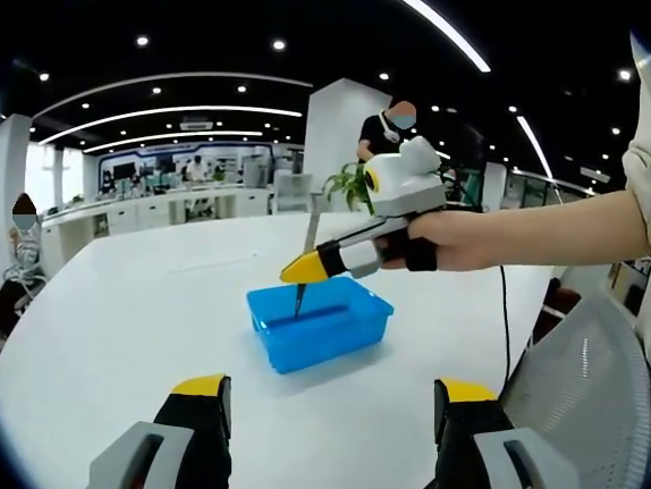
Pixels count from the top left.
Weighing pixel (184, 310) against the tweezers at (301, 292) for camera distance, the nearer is the tweezers at (301, 292).
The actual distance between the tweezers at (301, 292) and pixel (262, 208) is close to 2.67 metres.
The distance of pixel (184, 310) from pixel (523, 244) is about 0.46 metres.
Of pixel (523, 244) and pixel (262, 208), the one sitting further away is pixel (262, 208).
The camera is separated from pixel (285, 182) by 2.96 metres.
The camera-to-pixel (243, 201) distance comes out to 2.66 metres.
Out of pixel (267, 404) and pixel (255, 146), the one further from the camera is pixel (255, 146).
